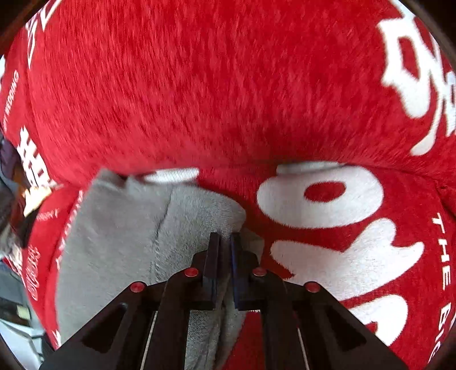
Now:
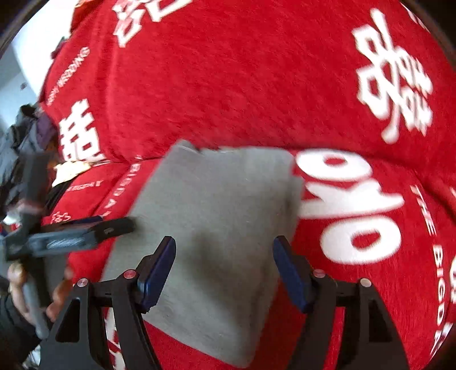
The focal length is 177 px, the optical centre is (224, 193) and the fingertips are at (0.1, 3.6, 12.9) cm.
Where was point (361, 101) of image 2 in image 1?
[387, 84]
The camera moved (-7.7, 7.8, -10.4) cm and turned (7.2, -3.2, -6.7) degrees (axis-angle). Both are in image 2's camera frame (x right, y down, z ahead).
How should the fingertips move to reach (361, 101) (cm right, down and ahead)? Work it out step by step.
Same point in image 1: (387, 84)
Lens distortion: too large to triangulate
Depth ~ 16.2 cm
Right of the camera ~ 18.8 cm
Down from the camera ~ -12.6 cm
Offset = (right, down, depth) - fingertips = (18.8, -12.6, 16.2) - (0.1, 3.6, 12.9) = (18.7, -16.2, 3.3) cm
Between the fingers? no
